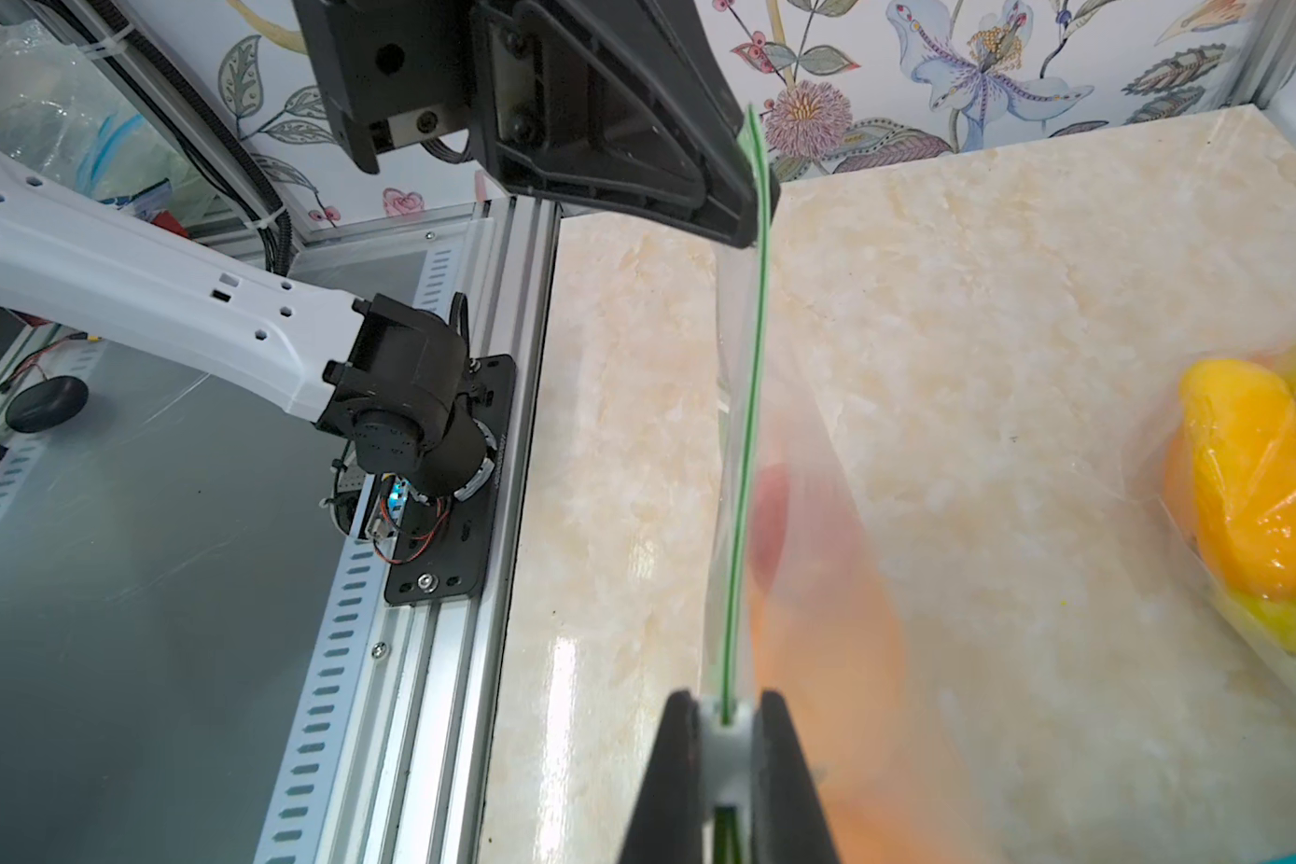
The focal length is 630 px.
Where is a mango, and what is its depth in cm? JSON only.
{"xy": [1257, 506], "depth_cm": 29.0}
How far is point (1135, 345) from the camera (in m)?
0.482
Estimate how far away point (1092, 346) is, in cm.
48.6
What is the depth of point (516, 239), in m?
0.646
